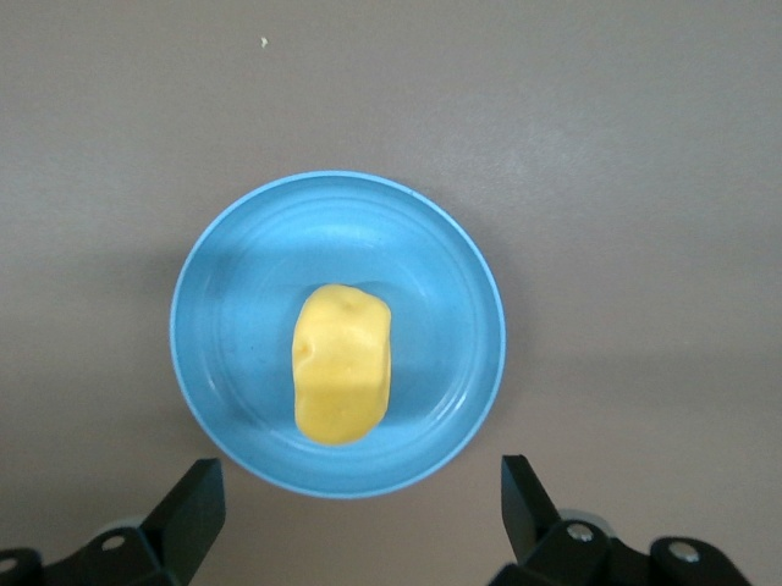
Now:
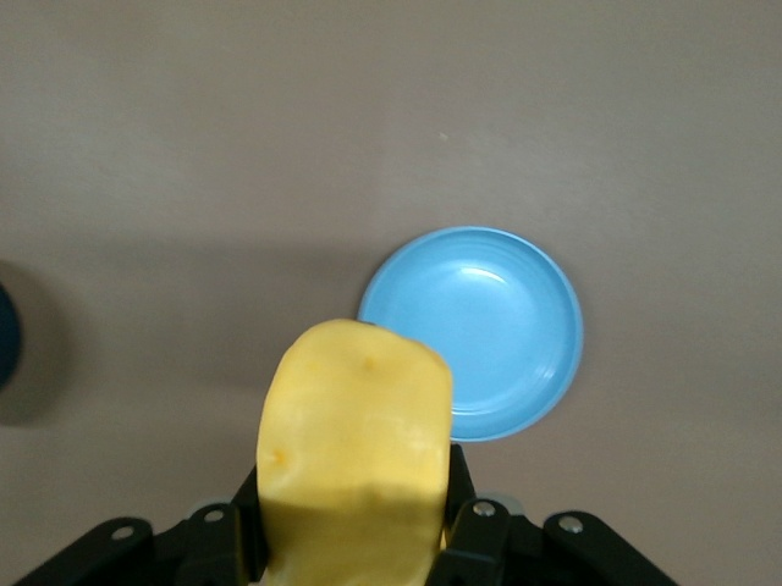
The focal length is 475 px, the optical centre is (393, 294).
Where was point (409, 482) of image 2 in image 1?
moved
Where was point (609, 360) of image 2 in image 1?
[559, 355]
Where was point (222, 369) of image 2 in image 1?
[10, 425]
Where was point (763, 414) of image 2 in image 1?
out of view
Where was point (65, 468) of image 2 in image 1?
out of view
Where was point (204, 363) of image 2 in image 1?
out of view
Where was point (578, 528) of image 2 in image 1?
on the gripper
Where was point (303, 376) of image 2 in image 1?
moved
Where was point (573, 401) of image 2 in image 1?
[514, 419]
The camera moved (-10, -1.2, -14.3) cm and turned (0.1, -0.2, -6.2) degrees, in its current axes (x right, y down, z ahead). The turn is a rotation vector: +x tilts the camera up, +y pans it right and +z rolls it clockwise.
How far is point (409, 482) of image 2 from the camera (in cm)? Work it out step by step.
Match in image 1: it moved, so can't triangulate
Depth ≈ 11.9 cm
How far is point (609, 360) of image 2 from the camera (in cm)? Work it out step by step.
Match in image 1: (559, 355)
Lens distortion: small
Corrected for the turn = (559, 355) rotated by (-0.1, 0.2, 6.2) degrees = (553, 374)
Parallax in x = 553 - 609 = -56 px
Pixels from centre = 553 - 393 = 160 px
Depth = (focal length · move right - pixels from centre · move ahead) / parallax = (475 · (-10) - 160 · (-14.3)) / (-56) = (-4750 - (-2288)) / (-56) = -2462 / (-56) = 44.0 cm
